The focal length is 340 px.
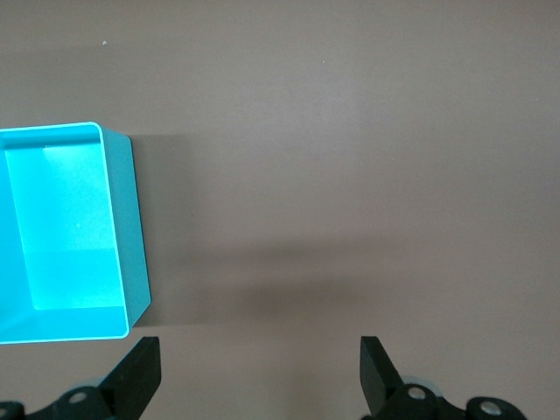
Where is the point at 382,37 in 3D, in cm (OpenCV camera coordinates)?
(15.6, -27.5, 52.3)

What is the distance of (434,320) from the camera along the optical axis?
593 millimetres

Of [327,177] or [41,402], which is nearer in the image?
[327,177]

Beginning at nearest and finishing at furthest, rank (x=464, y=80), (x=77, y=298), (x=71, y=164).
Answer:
1. (x=464, y=80)
2. (x=71, y=164)
3. (x=77, y=298)

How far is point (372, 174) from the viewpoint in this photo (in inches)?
21.95

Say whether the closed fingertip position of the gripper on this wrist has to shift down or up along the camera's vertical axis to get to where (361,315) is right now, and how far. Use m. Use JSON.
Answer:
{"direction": "down", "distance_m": 0.117}

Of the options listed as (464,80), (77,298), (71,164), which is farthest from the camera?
(77,298)

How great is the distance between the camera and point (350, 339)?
1.985 ft

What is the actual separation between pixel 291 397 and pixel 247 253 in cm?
28.8

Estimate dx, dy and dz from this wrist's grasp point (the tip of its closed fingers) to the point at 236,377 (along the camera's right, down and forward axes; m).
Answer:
(-0.075, 0.242, 0.462)

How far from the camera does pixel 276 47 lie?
0.531m

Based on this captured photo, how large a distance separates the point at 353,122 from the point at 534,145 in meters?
0.293

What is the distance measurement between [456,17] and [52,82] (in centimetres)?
65.2

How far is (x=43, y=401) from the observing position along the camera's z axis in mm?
649

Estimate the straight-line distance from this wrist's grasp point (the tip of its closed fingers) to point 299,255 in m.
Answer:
0.422

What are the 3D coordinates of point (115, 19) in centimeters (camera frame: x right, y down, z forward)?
(-26.6, -30.9, 53.4)

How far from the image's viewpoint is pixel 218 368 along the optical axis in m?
0.625

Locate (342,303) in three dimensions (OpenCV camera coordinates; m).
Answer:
(0.105, 0.157, 0.595)

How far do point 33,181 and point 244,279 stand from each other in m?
0.402

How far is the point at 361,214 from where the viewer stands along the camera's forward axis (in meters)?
0.569

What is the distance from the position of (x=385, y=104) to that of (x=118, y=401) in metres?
0.534

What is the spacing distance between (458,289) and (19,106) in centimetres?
80.5

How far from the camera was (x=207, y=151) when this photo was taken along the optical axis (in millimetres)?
562

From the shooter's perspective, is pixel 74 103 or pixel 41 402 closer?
pixel 74 103

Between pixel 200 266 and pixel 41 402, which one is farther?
pixel 41 402

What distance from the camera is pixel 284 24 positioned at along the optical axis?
20.70 inches

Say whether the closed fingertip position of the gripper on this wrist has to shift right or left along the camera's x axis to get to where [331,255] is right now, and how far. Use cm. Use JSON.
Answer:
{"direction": "right", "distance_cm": 9.3}
